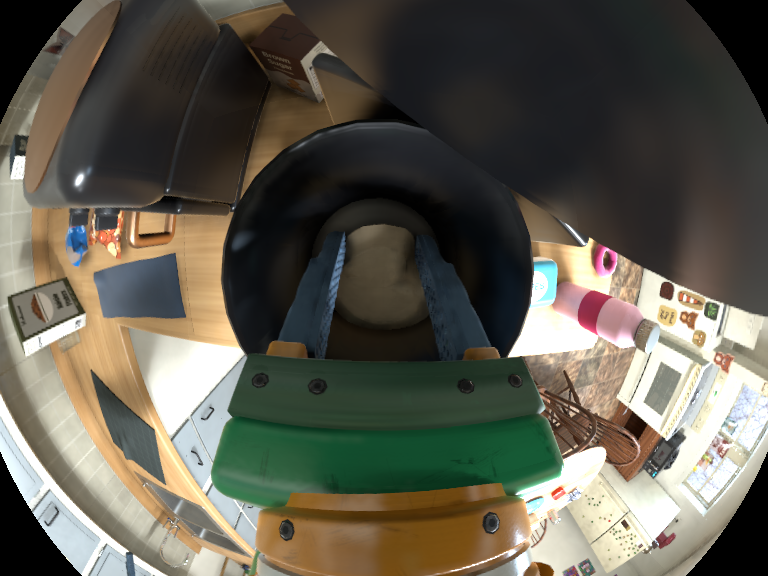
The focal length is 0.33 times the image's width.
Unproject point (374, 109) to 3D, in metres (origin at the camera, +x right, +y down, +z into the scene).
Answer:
(-0.005, -0.090, 0.105)

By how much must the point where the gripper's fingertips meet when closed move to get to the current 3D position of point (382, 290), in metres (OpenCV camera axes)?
(0.001, 0.031, 0.006)

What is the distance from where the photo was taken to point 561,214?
0.08 m

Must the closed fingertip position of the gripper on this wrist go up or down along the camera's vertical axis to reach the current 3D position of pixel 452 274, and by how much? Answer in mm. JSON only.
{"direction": "down", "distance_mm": 22}

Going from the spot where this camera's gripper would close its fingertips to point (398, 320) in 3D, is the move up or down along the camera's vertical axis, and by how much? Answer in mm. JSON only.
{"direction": "down", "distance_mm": 53}

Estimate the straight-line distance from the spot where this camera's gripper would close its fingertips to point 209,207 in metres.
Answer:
0.27

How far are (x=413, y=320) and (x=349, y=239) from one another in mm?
74

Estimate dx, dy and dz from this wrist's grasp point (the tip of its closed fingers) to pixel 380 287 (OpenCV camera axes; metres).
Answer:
(0.000, 0.029, 0.005)

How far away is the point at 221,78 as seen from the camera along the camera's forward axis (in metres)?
0.19

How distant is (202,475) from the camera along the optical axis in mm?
691

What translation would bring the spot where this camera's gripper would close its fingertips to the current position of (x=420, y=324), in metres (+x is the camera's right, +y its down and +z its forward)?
(0.030, 0.056, 0.020)

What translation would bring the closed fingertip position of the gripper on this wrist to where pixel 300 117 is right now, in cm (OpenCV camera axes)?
(-13.8, -25.7, 17.3)

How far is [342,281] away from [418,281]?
0.05 meters

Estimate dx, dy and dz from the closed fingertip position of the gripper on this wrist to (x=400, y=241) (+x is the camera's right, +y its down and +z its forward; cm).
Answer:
(1.3, 0.0, -0.9)

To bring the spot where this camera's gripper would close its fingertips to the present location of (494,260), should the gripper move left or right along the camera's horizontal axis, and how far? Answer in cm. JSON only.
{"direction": "right", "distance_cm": 6.3}

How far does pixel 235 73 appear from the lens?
206mm

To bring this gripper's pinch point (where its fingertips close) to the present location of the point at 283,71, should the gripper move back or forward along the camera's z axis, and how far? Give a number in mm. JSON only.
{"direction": "forward", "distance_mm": 88}

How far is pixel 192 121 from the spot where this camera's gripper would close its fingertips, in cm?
26.4

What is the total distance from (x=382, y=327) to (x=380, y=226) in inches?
2.98

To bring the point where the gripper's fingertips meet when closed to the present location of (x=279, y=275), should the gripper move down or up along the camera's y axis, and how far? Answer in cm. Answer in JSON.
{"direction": "down", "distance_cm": 2.2}
